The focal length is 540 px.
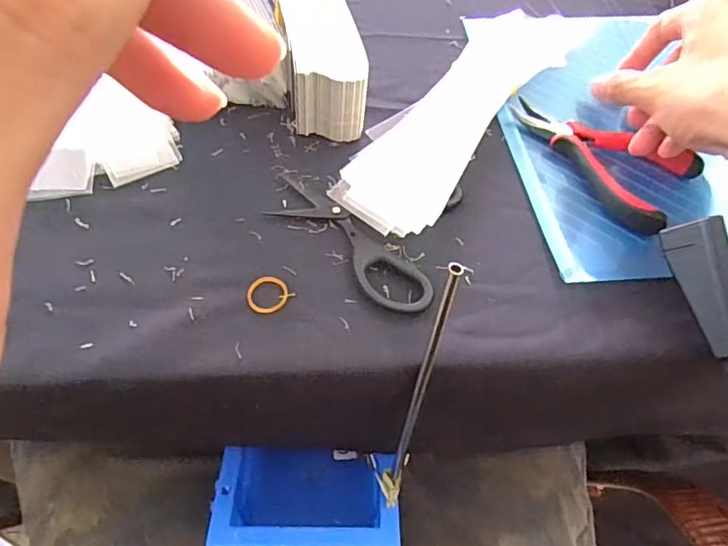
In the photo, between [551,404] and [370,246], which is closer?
[370,246]

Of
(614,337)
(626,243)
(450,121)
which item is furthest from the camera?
(450,121)

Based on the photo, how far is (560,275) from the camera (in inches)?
11.64

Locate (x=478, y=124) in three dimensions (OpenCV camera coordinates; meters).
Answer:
(0.075, -0.097, 0.352)

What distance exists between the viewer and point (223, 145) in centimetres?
33.5

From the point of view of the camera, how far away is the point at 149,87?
103 mm

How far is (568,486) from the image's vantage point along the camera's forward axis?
1.437ft

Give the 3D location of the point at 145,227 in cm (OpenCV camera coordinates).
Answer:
(-12.2, -2.6, 30.1)

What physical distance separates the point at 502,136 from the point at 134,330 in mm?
253

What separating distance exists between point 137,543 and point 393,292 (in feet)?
0.94

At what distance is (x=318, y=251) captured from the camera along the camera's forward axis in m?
0.30

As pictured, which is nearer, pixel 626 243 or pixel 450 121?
pixel 626 243

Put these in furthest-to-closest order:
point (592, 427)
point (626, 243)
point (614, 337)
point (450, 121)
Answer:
point (592, 427), point (450, 121), point (626, 243), point (614, 337)

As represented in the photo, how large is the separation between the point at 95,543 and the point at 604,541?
875 millimetres

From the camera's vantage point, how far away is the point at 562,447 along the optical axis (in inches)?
17.63

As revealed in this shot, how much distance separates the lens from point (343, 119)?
324mm

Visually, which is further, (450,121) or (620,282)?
(450,121)

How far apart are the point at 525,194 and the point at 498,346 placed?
105 millimetres

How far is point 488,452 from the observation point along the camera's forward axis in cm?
43.4

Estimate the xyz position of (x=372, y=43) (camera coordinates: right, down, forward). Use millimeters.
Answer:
(6, -167, 390)

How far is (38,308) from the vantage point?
0.27m

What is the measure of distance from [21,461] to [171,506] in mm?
128

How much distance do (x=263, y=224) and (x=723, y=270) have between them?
0.766ft
